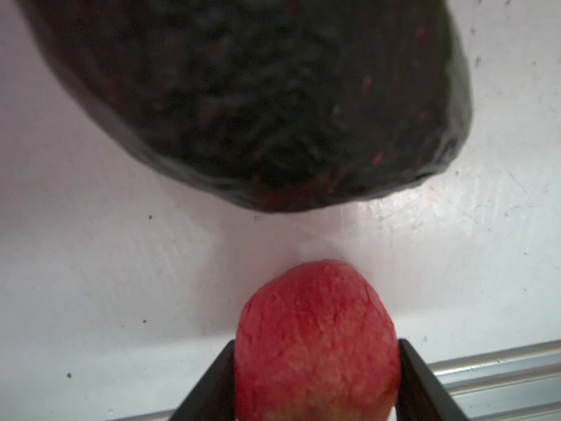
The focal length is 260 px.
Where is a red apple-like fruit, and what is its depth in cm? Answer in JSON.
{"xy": [318, 362], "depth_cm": 7.4}
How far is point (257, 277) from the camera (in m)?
0.108
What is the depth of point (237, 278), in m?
0.108
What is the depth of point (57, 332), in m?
0.107
